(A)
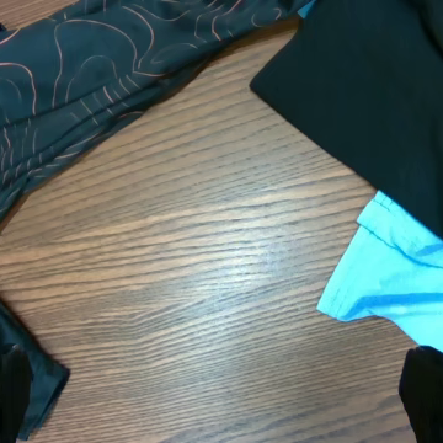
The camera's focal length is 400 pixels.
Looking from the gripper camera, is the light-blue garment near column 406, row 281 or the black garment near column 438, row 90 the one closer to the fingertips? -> light-blue garment
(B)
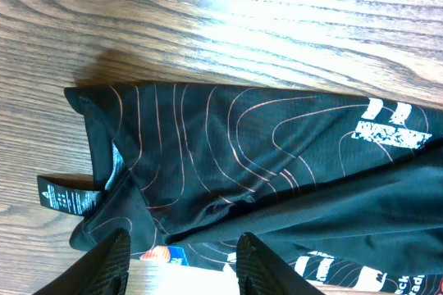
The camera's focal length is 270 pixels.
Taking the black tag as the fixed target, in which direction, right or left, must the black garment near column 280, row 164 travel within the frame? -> left
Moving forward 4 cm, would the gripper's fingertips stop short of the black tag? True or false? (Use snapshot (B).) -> True.
